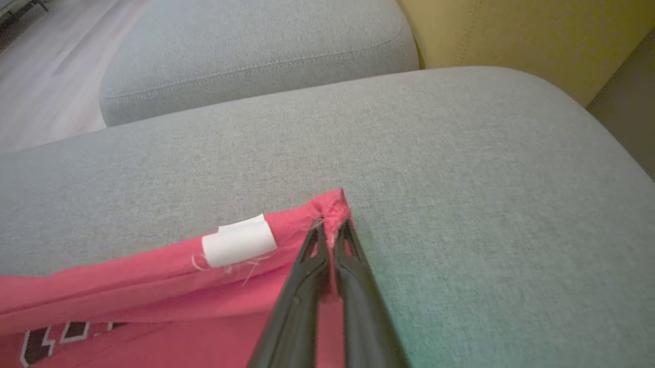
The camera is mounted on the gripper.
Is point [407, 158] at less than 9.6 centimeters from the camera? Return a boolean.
False
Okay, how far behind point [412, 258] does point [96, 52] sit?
Approx. 110.9 centimeters
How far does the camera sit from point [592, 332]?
Approx. 13.0 centimeters
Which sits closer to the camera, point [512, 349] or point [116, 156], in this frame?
Point [512, 349]
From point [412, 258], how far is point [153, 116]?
Approx. 44.3 centimeters
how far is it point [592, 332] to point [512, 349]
Approx. 4.8 centimeters
